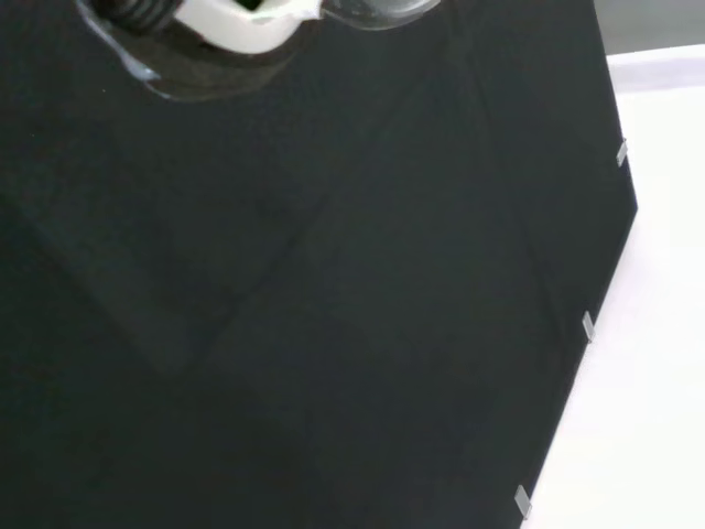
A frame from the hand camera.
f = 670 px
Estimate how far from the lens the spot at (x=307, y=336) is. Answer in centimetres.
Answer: 46 centimetres
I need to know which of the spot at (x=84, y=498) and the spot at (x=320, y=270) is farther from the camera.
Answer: the spot at (x=320, y=270)
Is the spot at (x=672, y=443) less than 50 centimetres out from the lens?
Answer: nope
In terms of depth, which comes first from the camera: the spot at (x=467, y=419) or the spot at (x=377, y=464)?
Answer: the spot at (x=377, y=464)
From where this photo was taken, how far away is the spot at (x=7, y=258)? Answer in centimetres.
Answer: 30 centimetres
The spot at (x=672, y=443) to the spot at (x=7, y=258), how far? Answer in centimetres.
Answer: 70 centimetres
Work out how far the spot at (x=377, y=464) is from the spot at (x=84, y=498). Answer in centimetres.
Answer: 25 centimetres
